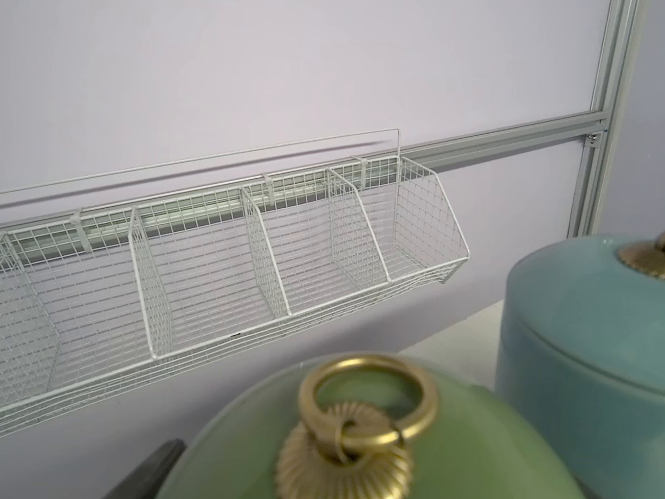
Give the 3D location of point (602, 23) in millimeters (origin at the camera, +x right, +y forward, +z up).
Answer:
(452, 593, 353)

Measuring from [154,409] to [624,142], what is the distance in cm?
88.4

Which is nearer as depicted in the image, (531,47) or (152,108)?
(152,108)

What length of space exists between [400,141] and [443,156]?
0.070m

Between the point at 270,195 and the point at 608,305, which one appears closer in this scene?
the point at 608,305

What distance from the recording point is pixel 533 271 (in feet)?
0.370

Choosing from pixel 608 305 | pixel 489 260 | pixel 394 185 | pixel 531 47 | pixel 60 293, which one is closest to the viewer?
pixel 608 305

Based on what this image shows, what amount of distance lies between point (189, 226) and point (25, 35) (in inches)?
8.11

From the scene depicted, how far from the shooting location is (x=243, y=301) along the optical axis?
48.8cm

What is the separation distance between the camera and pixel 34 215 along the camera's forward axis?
0.357m

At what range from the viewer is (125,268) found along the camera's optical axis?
413 mm

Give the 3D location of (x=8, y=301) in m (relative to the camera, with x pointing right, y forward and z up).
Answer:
(-0.334, 0.378, -0.051)

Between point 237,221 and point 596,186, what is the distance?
2.215 ft

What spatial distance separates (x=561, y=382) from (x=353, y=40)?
1.413ft

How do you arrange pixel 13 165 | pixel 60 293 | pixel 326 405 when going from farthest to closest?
pixel 60 293 > pixel 13 165 > pixel 326 405

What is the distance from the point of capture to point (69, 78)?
1.117 ft

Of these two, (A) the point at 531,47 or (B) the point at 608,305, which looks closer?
(B) the point at 608,305

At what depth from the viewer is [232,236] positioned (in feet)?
1.479

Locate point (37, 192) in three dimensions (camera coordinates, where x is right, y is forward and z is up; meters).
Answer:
(-0.284, 0.354, 0.051)

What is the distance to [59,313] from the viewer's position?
40.0cm

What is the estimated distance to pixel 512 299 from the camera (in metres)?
0.110

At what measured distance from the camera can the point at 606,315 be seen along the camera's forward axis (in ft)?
0.294

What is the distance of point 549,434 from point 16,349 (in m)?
0.506
